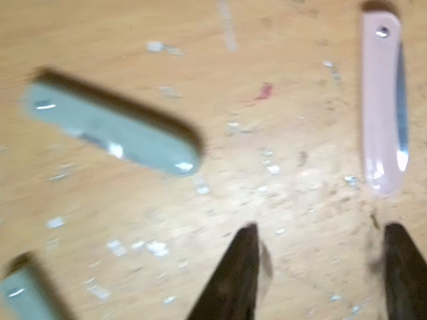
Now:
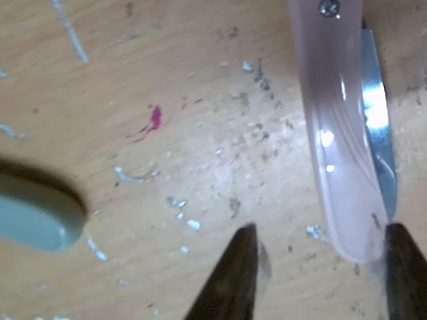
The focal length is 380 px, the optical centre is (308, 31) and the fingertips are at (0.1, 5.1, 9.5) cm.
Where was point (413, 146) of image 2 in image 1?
[418, 124]
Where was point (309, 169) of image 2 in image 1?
[355, 135]
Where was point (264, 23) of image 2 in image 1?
[344, 39]
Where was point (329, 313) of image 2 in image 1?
[352, 247]
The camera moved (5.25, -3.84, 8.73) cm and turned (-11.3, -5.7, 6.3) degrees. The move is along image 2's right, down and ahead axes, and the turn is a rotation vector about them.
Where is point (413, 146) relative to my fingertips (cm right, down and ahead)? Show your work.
Match in image 1: (418, 124)
Lens distortion: small
Without the rotation = (418, 124) rotated by (11.3, 5.7, -6.3) degrees = (463, 35)
Disparity in y = 35 - 146 = -111 px
Pixels from centre = 35 - 31 = 4 px
Depth = (focal length * move down - pixels from centre * move ahead) / disparity = (380 * (-3.84) - 4 * 8.73) / (-111) = (-1459.2 - 34.92) / (-111) = -1494.12 / (-111) = 13.5 cm
Right of the camera: about 3.7 cm
Down from the camera: about 3.8 cm
From the fingertips = (right, down, depth) - fingertips = (3.7, 3.8, 13.5) - (0.1, 5.1, 9.5) = (3.6, -1.3, 4.0) cm
Would closing now pinch that exact spot? no
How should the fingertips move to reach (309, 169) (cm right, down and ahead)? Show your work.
Match in image 1: (355, 135)
Lens distortion: small
Without the rotation = (355, 135) rotated by (11.3, 5.7, -6.3) degrees = (399, 51)
Disparity in y = 51 - 169 = -118 px
Pixels from centre = 51 - 31 = 20 px
Depth = (focal length * move down - pixels from centre * move ahead) / disparity = (380 * (-3.84) - 20 * 8.73) / (-118) = (-1459.2 - 174.6) / (-118) = -1633.8 / (-118) = 13.8 cm
Right of the camera: about 0.0 cm
Down from the camera: about 4.7 cm
From the fingertips = (right, down, depth) - fingertips = (0.0, 4.7, 13.8) - (0.1, 5.1, 9.5) = (-0.1, -0.4, 4.3) cm
Would closing now pinch that exact spot? no
